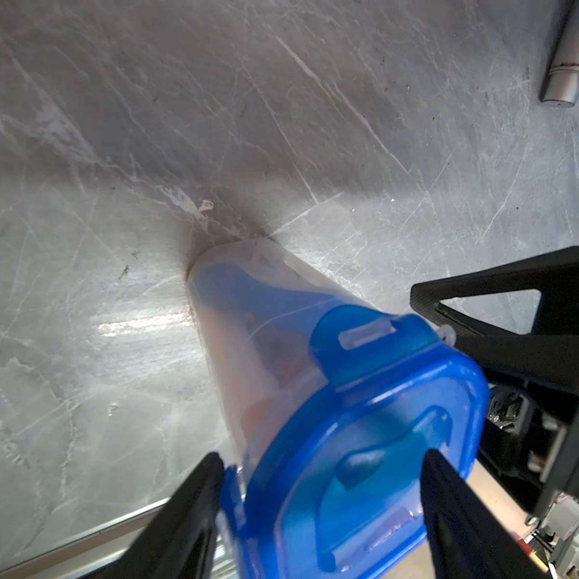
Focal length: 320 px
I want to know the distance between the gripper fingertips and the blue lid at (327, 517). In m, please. 0.011 m
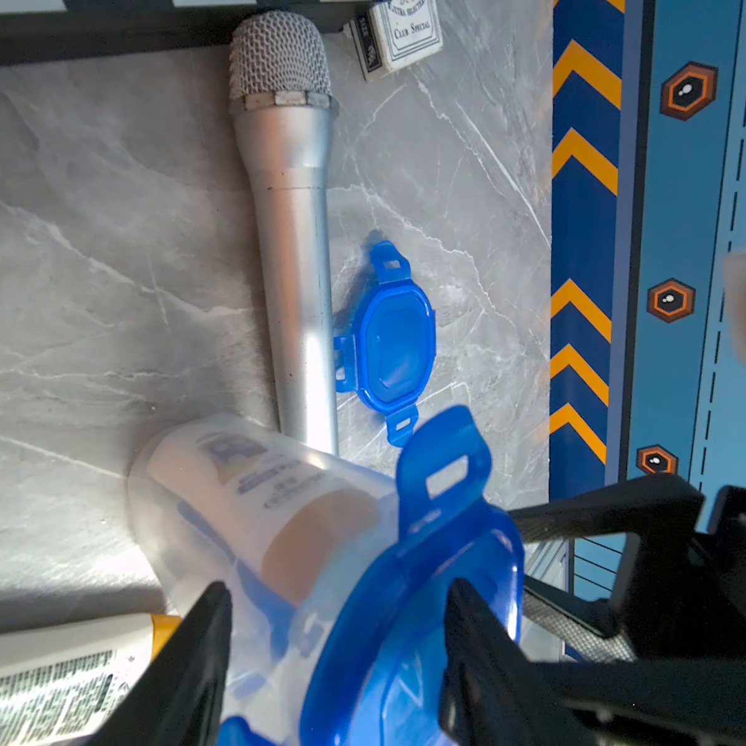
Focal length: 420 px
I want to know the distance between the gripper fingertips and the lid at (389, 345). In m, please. 0.199 m
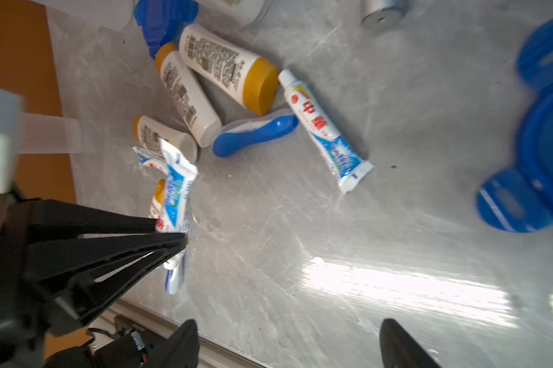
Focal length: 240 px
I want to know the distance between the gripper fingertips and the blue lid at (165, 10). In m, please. 0.337 m
